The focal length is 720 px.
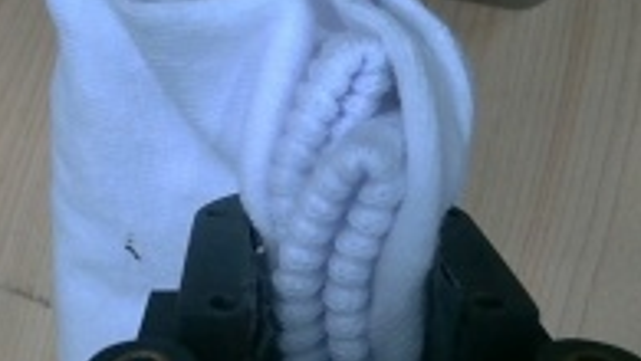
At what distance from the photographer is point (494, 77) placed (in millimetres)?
230

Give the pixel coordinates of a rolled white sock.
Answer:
[215,129]

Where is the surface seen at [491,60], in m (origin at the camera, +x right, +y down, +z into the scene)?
(0.052, -0.037, 0.230)

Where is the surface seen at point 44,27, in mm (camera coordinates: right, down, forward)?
(-98, -54, 247)

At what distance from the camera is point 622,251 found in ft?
0.74

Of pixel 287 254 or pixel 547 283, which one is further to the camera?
pixel 547 283

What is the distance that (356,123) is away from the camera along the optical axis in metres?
0.09

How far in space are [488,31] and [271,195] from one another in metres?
0.15

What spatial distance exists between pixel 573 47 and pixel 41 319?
0.20 meters

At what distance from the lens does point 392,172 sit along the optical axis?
8.7 cm

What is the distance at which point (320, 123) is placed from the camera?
9.3 cm

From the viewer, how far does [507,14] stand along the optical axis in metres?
0.23

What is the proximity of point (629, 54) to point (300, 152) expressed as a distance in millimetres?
167

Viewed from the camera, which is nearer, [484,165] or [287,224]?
[287,224]

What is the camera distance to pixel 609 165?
0.23m

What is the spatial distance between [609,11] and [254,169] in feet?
0.55

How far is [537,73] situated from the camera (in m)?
0.23

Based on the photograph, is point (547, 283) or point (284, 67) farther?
point (547, 283)
